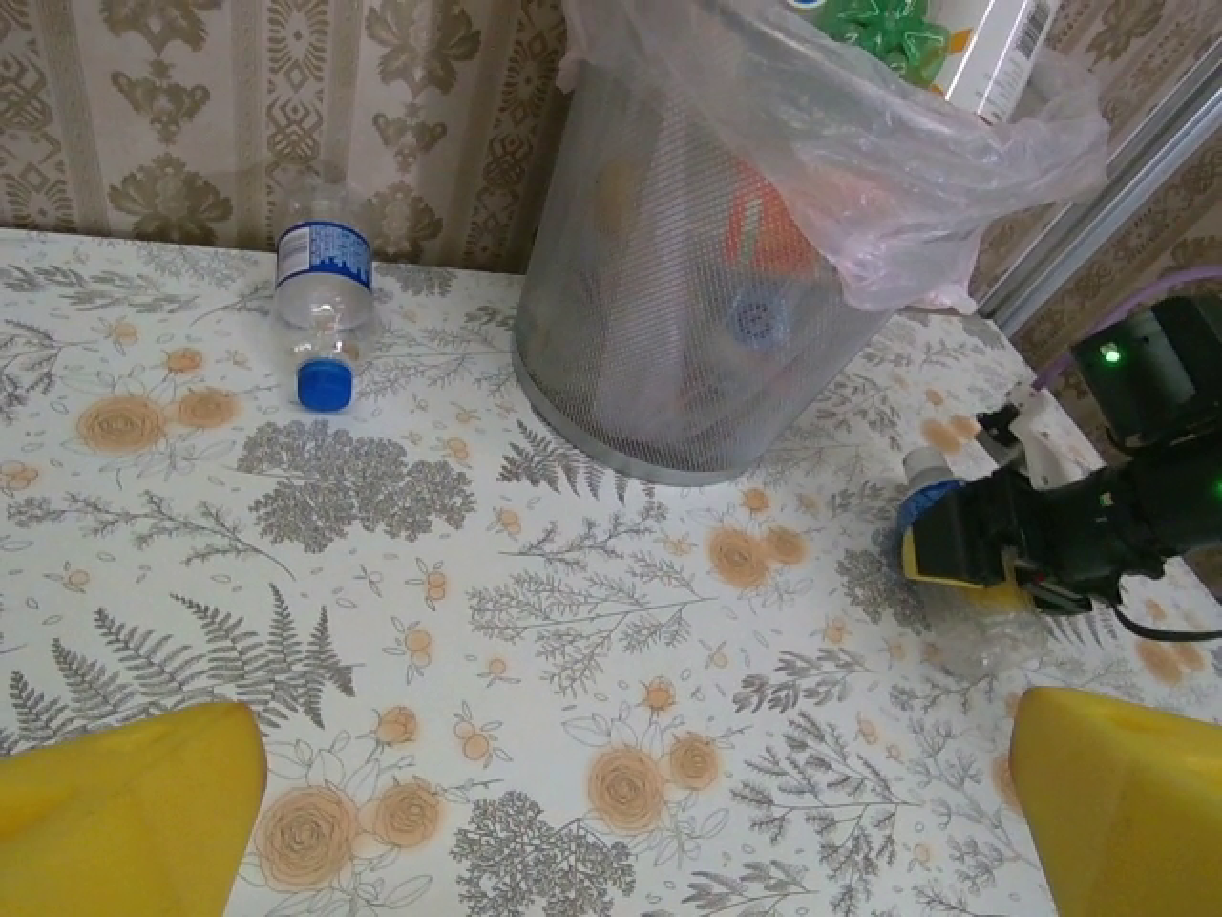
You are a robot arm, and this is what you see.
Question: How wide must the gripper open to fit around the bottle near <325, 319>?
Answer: About 54 mm.

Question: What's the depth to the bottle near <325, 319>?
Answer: About 434 mm.

